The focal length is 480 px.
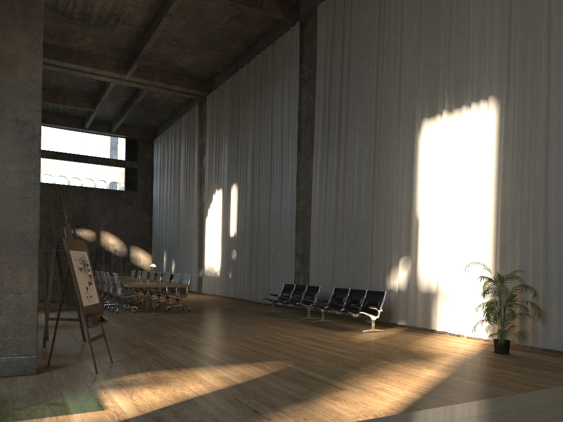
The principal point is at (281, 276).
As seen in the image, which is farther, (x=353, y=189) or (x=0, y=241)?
(x=353, y=189)

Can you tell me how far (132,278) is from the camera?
1646cm

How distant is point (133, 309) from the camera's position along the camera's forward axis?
1226 centimetres

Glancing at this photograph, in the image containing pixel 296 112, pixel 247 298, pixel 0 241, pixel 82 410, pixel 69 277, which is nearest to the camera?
pixel 82 410

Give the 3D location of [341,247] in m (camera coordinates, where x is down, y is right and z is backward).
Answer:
(-0.74, 1.54, -12.45)

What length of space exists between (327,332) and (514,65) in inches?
229

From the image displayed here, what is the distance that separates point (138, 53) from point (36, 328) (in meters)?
15.2

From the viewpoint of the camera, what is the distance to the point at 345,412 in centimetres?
425

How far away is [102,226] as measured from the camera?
92.1 feet

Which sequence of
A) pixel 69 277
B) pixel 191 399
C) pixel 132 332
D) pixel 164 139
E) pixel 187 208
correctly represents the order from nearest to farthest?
pixel 191 399
pixel 69 277
pixel 132 332
pixel 187 208
pixel 164 139

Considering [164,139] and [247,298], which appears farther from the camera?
[164,139]

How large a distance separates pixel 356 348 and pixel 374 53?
743 cm

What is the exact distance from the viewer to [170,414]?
13.3ft

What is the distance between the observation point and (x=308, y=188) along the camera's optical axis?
14.2 meters

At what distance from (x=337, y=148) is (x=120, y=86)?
13946 millimetres

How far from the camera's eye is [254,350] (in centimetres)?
727

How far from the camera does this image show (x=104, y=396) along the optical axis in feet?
14.9

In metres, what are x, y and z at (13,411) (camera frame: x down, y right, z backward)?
(1.13, -2.24, -4.04)

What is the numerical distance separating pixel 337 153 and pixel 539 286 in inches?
255

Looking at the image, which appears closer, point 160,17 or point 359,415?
point 359,415

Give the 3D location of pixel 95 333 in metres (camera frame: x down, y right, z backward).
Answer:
(1.02, -3.34, -8.68)

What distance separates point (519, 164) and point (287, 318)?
6253mm

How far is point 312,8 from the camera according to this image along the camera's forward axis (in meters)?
14.2
